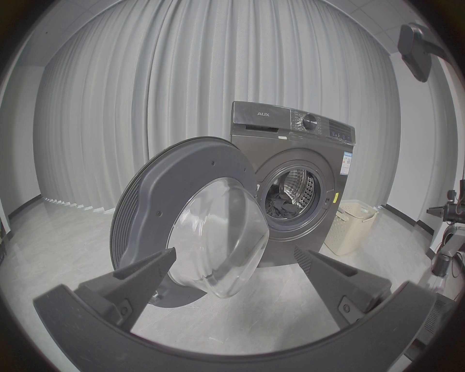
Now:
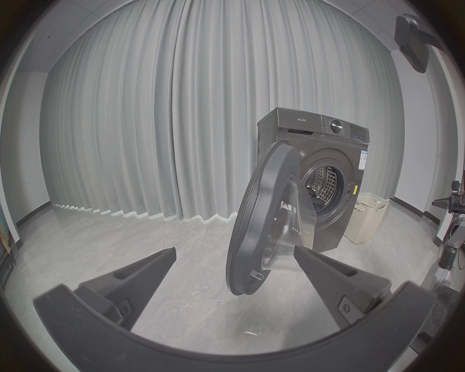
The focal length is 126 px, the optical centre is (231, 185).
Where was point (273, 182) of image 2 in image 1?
[151, 189]
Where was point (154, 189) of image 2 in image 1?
hidden
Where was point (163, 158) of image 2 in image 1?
[139, 156]
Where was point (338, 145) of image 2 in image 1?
[313, 145]
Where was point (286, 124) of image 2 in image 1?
[243, 119]
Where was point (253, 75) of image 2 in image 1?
[232, 72]
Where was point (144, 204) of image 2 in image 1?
hidden
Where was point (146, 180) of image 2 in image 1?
[124, 178]
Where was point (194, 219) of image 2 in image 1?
hidden
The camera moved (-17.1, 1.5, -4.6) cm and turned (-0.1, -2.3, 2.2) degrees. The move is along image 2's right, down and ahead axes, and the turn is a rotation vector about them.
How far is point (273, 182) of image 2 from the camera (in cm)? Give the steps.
Match in image 1: (151, 189)
Lens distortion: too large to triangulate
Depth by eye ≈ 20.2 cm
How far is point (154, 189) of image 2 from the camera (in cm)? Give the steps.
Match in image 1: hidden, so can't triangulate
Depth by eye ≈ 107.7 cm
